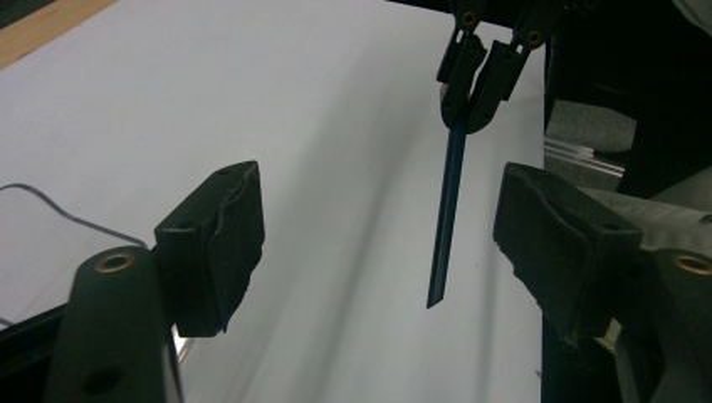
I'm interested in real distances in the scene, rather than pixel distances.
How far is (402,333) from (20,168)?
30.6cm

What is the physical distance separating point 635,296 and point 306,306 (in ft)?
0.599

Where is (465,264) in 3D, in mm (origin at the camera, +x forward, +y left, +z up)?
(251, -76, -43)

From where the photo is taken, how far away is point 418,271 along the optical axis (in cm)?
24.5

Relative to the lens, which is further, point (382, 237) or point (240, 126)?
point (240, 126)

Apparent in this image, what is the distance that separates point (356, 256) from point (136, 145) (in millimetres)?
204

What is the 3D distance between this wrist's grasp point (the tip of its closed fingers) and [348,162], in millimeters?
195

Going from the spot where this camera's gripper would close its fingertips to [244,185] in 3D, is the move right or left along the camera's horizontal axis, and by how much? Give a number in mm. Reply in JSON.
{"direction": "left", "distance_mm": 33}

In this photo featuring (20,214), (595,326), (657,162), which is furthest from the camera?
(657,162)

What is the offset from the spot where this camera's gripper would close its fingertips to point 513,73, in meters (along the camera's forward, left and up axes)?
(0.054, -0.065, 0.053)

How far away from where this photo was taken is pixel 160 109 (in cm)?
32.4

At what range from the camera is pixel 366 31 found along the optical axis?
1.401 ft

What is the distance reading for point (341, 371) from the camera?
0.671ft

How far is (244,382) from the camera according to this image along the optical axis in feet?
0.650

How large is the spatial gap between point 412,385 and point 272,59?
330 mm

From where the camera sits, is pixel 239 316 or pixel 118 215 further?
pixel 118 215

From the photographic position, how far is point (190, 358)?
0.666ft

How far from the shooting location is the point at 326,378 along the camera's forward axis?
20.2cm

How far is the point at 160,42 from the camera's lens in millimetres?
388

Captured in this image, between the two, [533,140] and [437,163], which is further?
[533,140]

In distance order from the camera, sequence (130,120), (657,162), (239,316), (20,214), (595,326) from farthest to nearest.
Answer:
(657,162), (130,120), (20,214), (239,316), (595,326)

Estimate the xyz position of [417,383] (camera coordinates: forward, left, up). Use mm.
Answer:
(203, -34, -102)

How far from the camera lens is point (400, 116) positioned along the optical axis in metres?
0.339

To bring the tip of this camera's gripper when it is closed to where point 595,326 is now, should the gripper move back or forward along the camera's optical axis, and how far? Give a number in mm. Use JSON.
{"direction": "back", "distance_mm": 29}

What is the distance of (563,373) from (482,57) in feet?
0.664

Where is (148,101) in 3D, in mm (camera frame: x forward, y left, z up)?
(329, 189, 91)

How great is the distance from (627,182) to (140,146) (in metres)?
0.510
